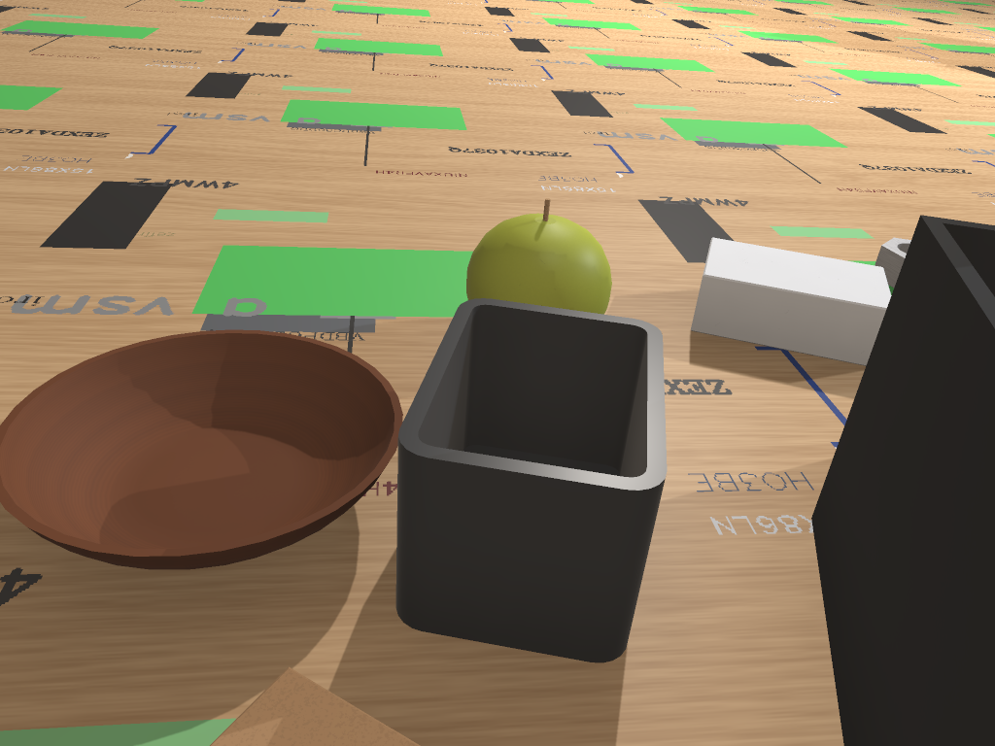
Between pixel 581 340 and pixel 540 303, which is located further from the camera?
pixel 540 303

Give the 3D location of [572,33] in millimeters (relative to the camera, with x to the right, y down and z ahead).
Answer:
(130, -584, 1376)

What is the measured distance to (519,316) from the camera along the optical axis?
0.291m

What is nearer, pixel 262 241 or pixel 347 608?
pixel 347 608

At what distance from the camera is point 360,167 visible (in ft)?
2.087

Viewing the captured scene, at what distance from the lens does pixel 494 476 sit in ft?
0.685

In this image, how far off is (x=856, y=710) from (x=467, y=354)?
164 millimetres

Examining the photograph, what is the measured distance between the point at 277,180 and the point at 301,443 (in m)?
0.341

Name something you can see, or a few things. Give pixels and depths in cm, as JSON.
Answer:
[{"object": "box", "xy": [791, 300], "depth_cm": 40.6}, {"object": "bowl", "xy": [197, 448], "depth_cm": 30.5}]

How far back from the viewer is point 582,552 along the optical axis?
21.7 cm

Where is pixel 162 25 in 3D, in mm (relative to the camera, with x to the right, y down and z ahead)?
(-475, -493, 1136)

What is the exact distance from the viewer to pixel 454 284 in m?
0.460

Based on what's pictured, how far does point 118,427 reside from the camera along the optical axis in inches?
11.89

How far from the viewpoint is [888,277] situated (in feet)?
1.663

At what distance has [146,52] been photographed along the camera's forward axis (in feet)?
3.157

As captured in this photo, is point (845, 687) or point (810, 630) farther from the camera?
point (810, 630)

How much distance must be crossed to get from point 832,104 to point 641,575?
0.952 metres

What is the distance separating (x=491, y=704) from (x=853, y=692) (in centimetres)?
10.0
